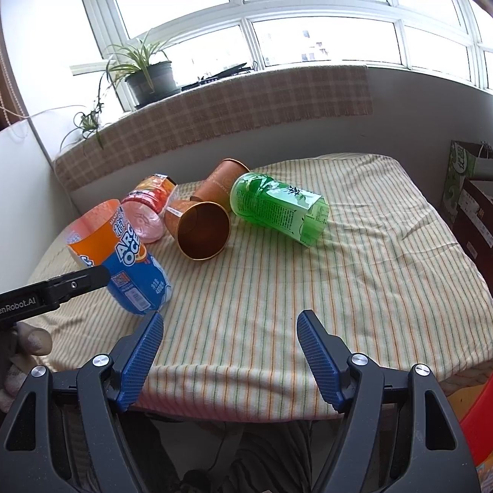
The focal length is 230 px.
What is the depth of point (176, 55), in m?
0.93
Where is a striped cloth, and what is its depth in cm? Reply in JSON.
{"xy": [387, 278], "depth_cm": 19.8}
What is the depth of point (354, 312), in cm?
18.7
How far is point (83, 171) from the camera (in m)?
0.59
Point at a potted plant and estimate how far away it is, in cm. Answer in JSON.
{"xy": [151, 82], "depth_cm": 50.3}
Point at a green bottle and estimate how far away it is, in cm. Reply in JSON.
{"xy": [299, 212], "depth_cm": 23.2}
